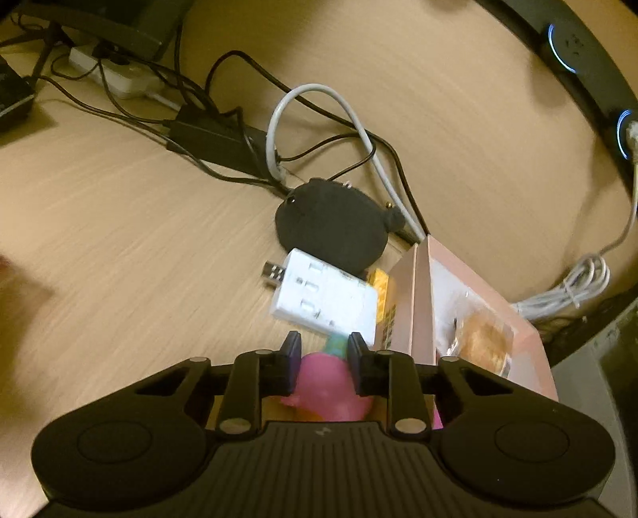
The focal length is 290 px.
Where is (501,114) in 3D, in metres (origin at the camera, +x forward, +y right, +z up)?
(0.247, 0.187, 0.161)

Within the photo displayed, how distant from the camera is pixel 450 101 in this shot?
25.7 cm

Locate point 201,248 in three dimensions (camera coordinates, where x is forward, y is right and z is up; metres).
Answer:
(0.199, -0.087, 0.012)

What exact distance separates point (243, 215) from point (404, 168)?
18.1 cm

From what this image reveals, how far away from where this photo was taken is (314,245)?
218mm

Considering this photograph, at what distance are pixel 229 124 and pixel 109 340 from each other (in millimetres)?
238

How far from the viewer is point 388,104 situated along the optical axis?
0.901 ft

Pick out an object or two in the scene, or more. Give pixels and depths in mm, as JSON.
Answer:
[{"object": "black round pouch", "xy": [333, 223], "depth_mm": 219}, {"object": "pink box", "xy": [479, 319], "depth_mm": 266}, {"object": "white USB adapter", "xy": [325, 301], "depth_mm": 201}, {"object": "black power brick", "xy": [215, 140], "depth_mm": 254}]

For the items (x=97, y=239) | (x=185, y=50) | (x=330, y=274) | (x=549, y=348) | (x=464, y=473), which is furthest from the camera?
(x=549, y=348)

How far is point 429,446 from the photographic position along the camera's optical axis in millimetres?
49

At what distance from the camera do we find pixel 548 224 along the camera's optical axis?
0.293 metres

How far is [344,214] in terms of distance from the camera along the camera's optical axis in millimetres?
220

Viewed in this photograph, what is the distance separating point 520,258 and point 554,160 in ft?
0.441

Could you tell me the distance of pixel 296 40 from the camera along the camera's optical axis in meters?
0.253

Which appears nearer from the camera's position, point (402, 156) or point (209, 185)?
point (209, 185)

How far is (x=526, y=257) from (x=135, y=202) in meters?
0.427

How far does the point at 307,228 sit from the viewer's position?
0.714 feet

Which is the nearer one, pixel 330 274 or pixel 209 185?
pixel 330 274
